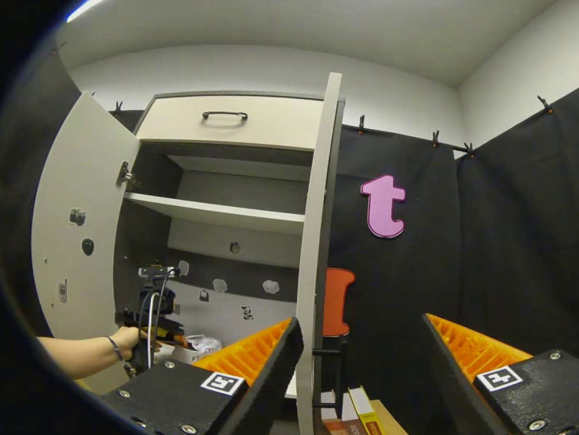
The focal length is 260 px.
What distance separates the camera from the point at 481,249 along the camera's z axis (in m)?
0.712

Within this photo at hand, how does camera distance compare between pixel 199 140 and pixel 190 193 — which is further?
pixel 190 193

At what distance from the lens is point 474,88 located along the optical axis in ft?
4.151

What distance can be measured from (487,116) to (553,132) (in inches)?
37.13

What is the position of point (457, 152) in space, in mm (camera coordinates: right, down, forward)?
(773, -345, 935)

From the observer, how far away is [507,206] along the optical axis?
2.069ft

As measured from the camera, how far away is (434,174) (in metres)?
0.874

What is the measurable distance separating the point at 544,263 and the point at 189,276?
1112mm

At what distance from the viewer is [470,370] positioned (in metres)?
0.064

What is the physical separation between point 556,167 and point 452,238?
1.662ft

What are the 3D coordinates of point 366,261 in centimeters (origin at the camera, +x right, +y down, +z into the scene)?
(25.8, 17.5, 81.6)

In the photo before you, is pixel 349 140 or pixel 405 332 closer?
pixel 405 332

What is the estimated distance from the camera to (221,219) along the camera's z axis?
0.638 meters

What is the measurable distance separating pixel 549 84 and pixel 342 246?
1431mm

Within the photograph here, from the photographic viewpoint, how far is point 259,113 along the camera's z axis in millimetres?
535

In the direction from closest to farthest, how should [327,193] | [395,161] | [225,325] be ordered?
1. [327,193]
2. [225,325]
3. [395,161]

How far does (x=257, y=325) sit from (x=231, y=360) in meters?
0.688

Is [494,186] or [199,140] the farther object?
[494,186]

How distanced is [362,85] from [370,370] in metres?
1.989

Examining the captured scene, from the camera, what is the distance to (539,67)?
22.37 inches

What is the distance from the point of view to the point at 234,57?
1.797 metres

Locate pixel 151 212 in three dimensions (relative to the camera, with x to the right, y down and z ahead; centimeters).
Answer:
(-42.3, -0.8, 66.5)

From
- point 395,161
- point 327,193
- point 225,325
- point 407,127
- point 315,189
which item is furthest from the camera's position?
point 407,127
